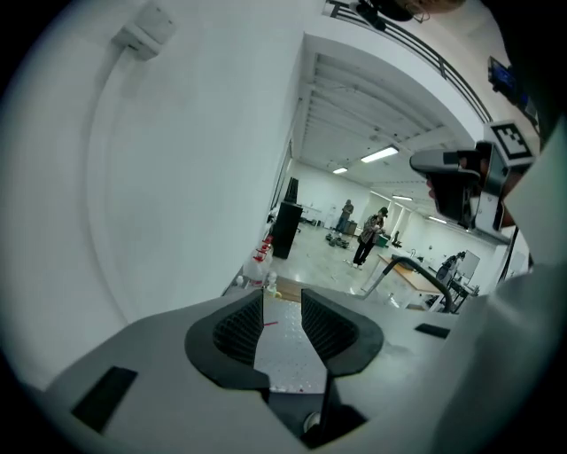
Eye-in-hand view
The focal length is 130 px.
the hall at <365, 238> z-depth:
2.97 m
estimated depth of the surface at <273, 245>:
2.48 m
